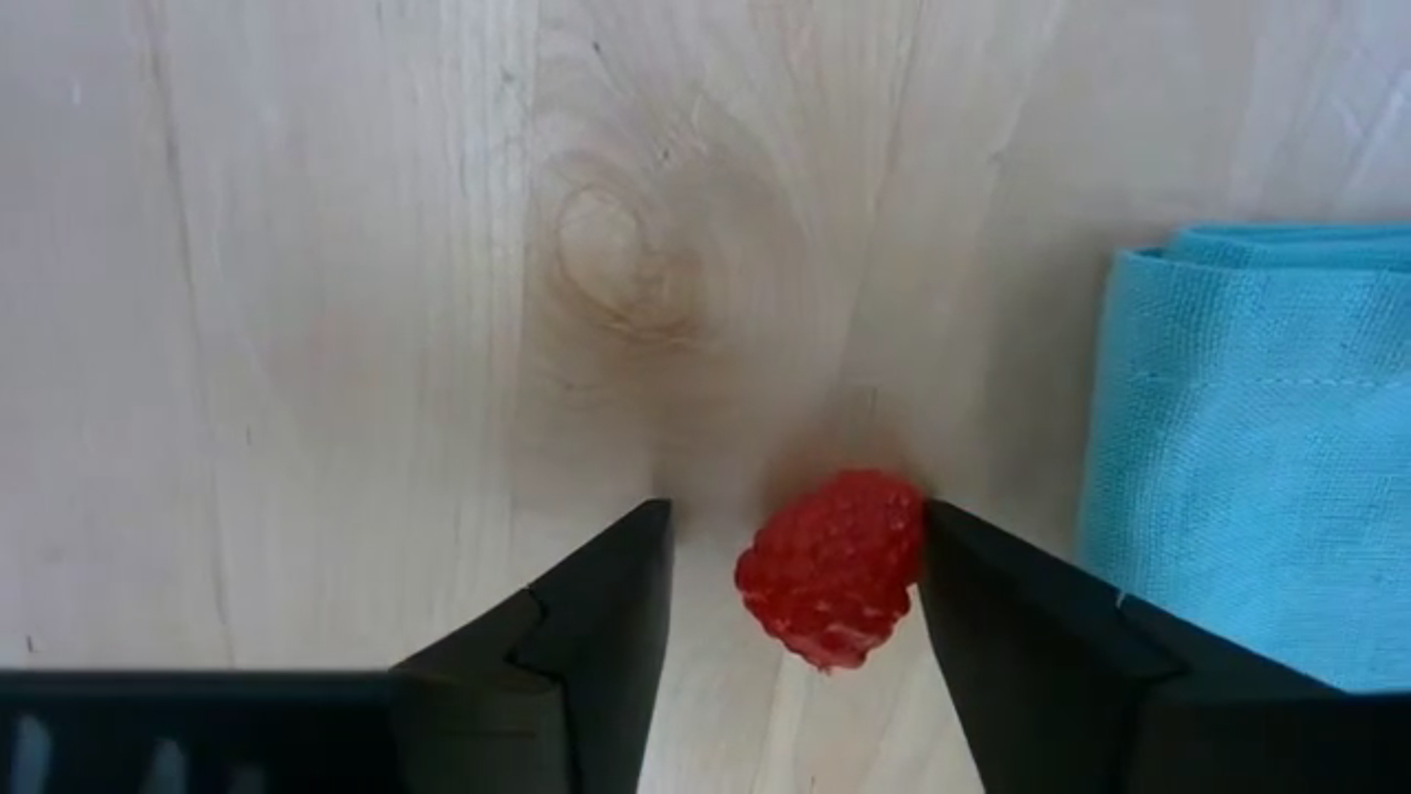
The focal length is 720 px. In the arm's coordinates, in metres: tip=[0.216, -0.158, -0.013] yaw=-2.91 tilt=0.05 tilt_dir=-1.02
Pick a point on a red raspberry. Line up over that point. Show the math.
Red raspberry: at (832, 565)
Going straight down, the gripper lands at: (777, 528)
Error right in the image: about 0.006 m
Error up in the image: about 0.001 m
Image right, in the arm's axes = (cos(yaw), sin(yaw)) = (cos(-2.91), sin(-2.91)) = (-0.973, -0.230)
Image up, in the arm's axes = (-sin(yaw), cos(yaw)) = (0.230, -0.973)
Move = error right * image right + error up * image up = 0.006 * (-0.973, -0.230) + 0.001 * (0.230, -0.973) = (-0.006, -0.002) m
Goal = tip + move = (0.216, -0.158) + (-0.006, -0.002) = (0.210, -0.160) m
Distance to move = sqrt((-0.006)^2 + (-0.002)^2) = 0.006 m
Lined up before the move (within 0.02 m)? 0.006 < 0.02, so yes
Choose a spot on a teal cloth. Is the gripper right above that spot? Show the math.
Teal cloth: at (1246, 451)
Going straight down, the gripper lands at: (777, 528)
Error right in the image: about 0.059 m
Error up in the image: about 0.018 m
Image right, in the arm's axes = (cos(yaw), sin(yaw)) = (cos(-2.91), sin(-2.91)) = (-0.973, -0.230)
Image up, in the arm's axes = (-sin(yaw), cos(yaw)) = (0.230, -0.973)
Move = error right * image right + error up * image up = 0.059 * (-0.973, -0.230) + 0.018 * (0.230, -0.973) = (-0.053, -0.031) m
Goal = tip + move = (0.216, -0.158) + (-0.053, -0.031) = (0.163, -0.189) m
Distance to move = sqrt((-0.053)^2 + (-0.031)^2) = 0.061 m
Lined up (within 0.02 m)? 0.061 >= 0.02, so no
